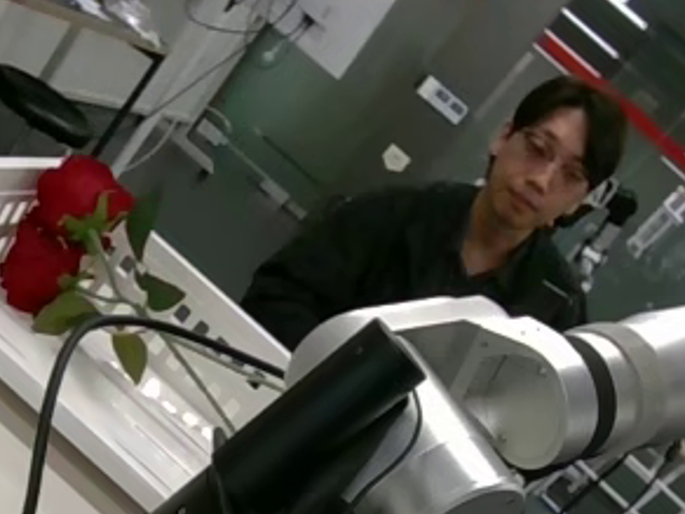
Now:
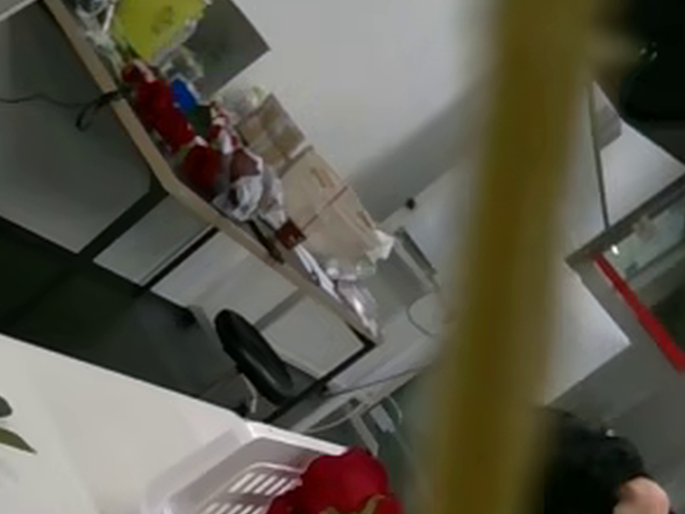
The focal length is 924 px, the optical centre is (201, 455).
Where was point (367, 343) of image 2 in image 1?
[154, 57]
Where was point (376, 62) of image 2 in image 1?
out of view
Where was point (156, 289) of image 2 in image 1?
out of view
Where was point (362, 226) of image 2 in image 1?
out of view
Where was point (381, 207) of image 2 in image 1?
out of view
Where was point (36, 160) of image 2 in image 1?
out of view
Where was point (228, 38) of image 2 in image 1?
out of view
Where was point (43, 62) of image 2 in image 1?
out of view
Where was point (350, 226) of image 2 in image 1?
out of view
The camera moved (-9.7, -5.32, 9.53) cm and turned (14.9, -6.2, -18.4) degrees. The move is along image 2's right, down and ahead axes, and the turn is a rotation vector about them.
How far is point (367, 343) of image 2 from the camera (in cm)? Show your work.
Same point in image 1: (154, 57)
Lens distortion: small
With the camera's turn undone = (154, 57) rotated by (-14.9, 6.2, 18.4) degrees = (336, 334)
Disparity in x = 336 − 367 = -31 px
Pixels from centre = 336 − 201 = 135 px
Depth = (focal length × move right − pixels from centre × move ahead) ÷ disparity = (924 × (-9.7) − 135 × 9.53) ÷ (-31) = (-8962.8 − 1286.55) ÷ (-31) = -10249.35 ÷ (-31) = 330.6 cm
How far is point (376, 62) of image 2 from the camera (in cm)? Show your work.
Same point in image 1: out of view, so can't triangulate
Depth ≈ 321.2 cm
